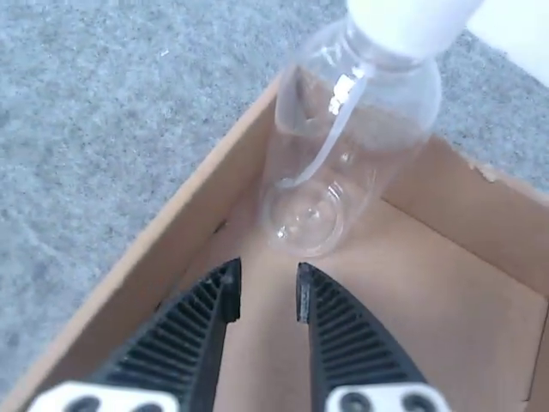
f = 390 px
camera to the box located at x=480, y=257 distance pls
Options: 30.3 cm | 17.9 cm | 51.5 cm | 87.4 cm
17.9 cm
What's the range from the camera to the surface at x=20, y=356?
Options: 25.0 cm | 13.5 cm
13.5 cm
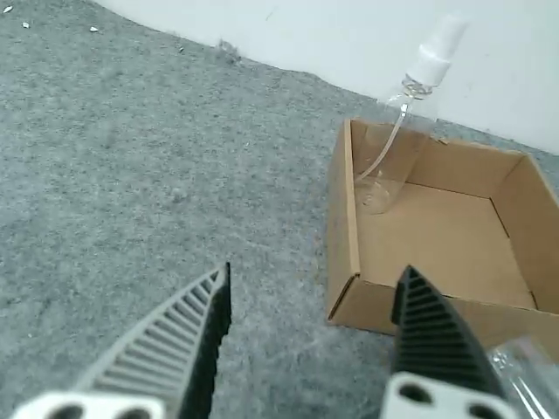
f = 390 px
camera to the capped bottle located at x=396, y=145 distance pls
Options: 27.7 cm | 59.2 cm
27.7 cm
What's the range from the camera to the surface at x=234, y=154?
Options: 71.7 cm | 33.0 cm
33.0 cm
